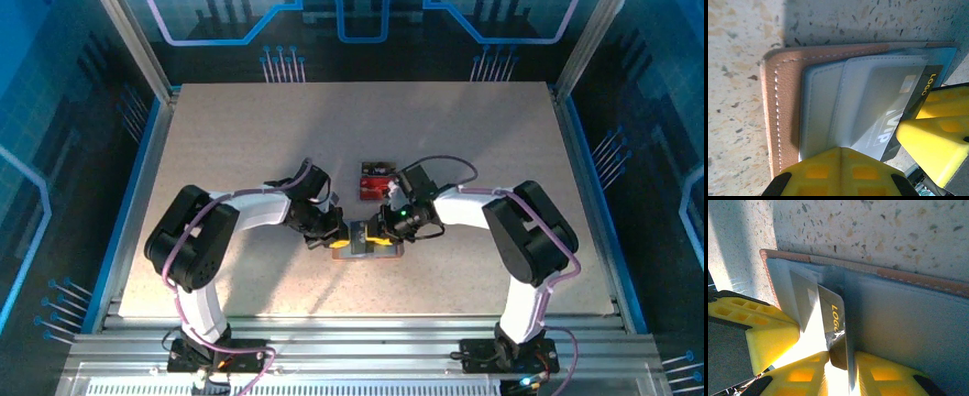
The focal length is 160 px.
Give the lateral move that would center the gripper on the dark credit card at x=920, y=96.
56 mm to the right.

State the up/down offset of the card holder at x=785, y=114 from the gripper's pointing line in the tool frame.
39 mm up in the tool frame.

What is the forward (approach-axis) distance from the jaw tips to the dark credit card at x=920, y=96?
It's 33 mm.

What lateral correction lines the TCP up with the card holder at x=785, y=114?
Best guess: 22 mm to the left.

